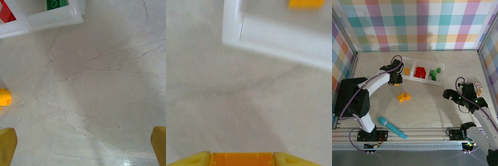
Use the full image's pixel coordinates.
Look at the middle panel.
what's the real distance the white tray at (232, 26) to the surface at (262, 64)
About 56 mm
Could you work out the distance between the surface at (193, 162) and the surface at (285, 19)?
About 159 mm
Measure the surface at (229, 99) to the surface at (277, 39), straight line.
About 76 mm
